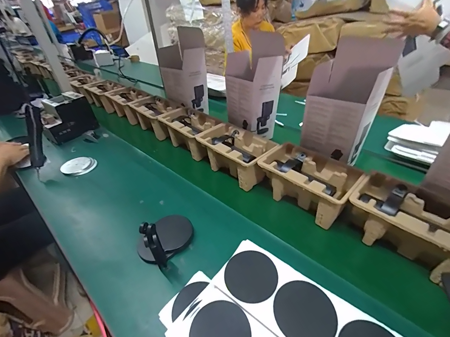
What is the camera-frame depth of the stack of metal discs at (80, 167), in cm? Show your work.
Edges: (61, 172), (96, 160)
Real size across the view: about 13.3 cm
Size in the image = sqrt((96 - 61)^2 + (172 - 160)^2) = 37 px
Focal length: about 220 px
Distance = focal length * real size / size in the image = 220 * 13.3 / 37 = 79.1 cm
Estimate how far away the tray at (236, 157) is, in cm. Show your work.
Edges: (197, 140), (260, 167)
Real size across the view: about 21.3 cm
Size in the image = sqrt((260 - 197)^2 + (167 - 140)^2) = 69 px
Distance = focal length * real size / size in the image = 220 * 21.3 / 69 = 67.9 cm
